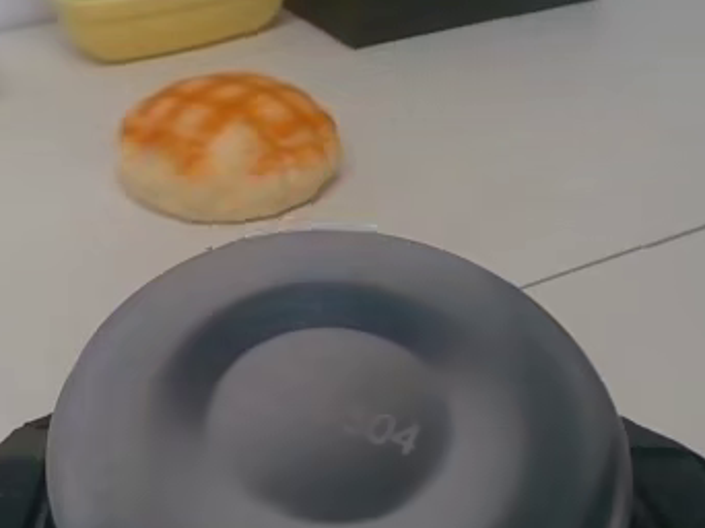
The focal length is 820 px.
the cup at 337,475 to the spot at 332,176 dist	292 mm
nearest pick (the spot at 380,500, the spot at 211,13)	the spot at 380,500
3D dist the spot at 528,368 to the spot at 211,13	410 mm
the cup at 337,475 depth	67 mm
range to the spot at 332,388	73 mm
